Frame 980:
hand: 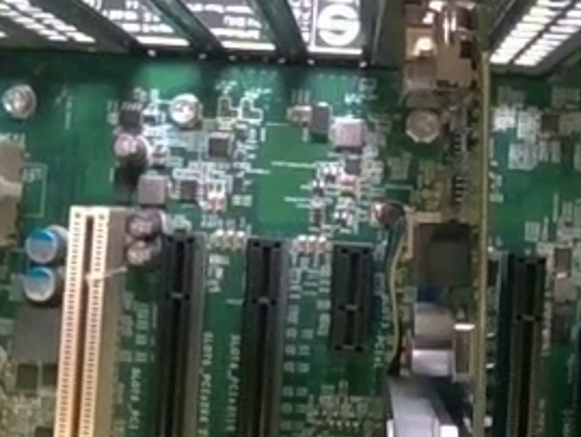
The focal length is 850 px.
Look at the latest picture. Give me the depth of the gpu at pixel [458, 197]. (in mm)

204 millimetres.

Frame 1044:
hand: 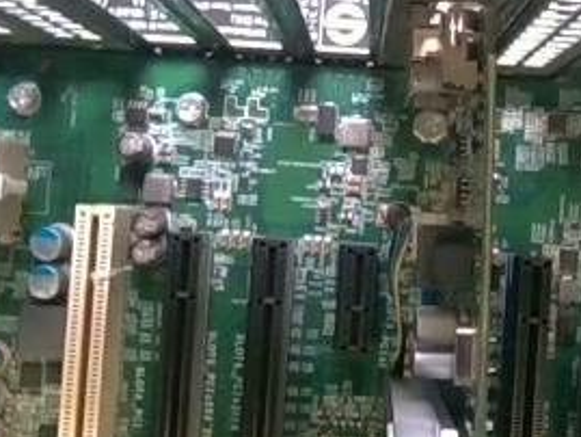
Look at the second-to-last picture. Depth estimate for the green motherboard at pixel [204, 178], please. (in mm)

211 millimetres.

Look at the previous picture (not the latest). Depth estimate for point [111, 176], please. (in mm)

213 millimetres.

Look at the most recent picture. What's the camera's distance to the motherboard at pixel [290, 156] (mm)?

208 millimetres.

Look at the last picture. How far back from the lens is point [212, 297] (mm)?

210 millimetres.

